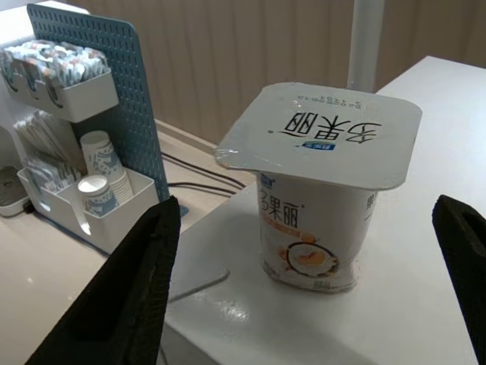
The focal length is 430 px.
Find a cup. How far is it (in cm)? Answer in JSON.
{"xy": [93, 186], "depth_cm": 81.7}
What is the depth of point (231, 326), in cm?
16.4
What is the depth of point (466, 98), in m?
0.299
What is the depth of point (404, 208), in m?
0.210
